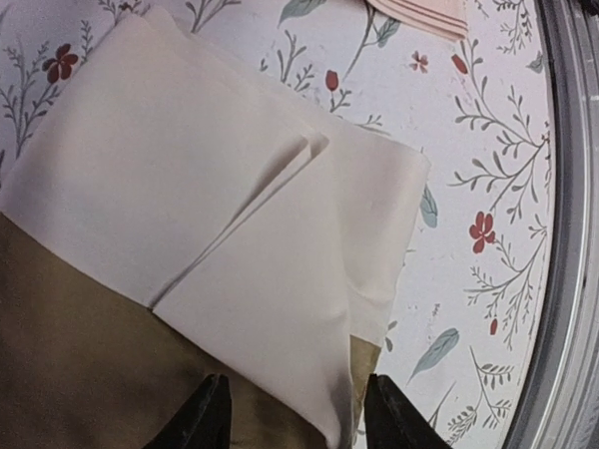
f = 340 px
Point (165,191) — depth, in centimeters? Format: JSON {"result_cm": 10.1}
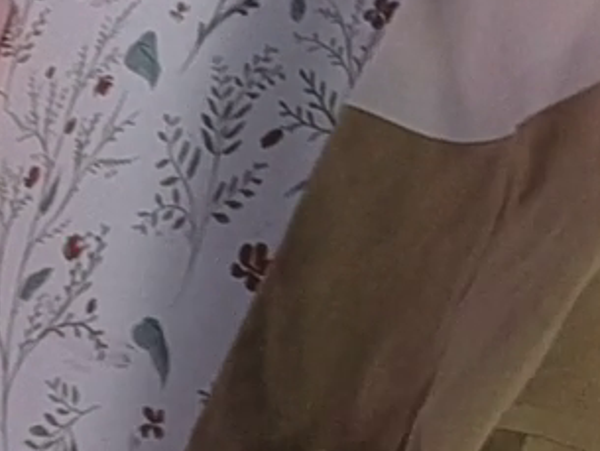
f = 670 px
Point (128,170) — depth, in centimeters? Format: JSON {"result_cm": 27.6}
